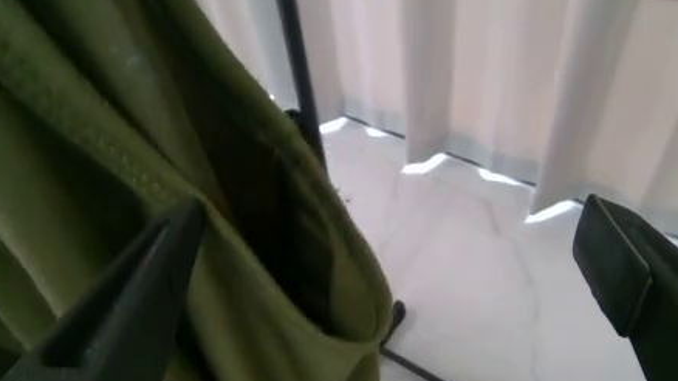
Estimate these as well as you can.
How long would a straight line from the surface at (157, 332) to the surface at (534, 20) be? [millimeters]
1176 mm.
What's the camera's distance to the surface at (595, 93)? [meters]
1.132 m.
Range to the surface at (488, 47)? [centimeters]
124.6 cm.
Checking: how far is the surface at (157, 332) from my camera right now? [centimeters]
12.9 cm.
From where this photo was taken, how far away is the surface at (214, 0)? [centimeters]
162.9 cm.
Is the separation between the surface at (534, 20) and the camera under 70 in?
Yep.
